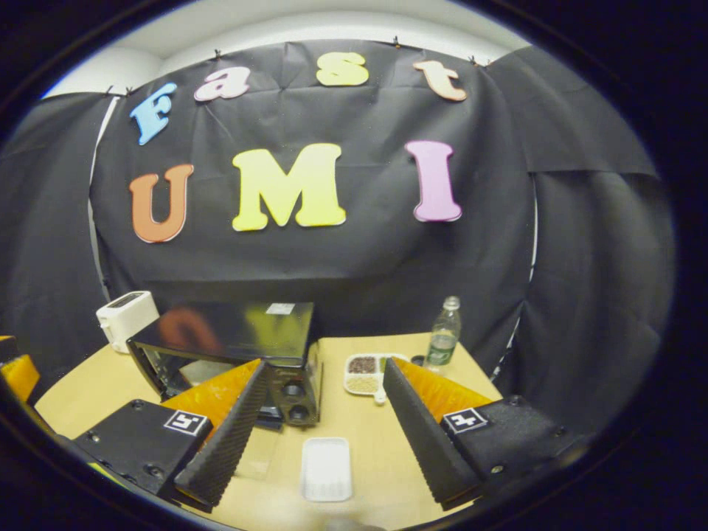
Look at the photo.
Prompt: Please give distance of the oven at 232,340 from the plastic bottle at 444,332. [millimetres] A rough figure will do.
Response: 390

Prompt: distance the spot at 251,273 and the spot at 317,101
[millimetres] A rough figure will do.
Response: 685

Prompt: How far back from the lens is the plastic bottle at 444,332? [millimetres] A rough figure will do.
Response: 435

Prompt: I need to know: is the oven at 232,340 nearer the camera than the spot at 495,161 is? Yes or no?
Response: Yes.

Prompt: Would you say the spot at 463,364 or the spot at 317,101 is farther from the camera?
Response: spot at 317,101

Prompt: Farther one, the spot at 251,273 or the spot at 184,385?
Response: spot at 251,273

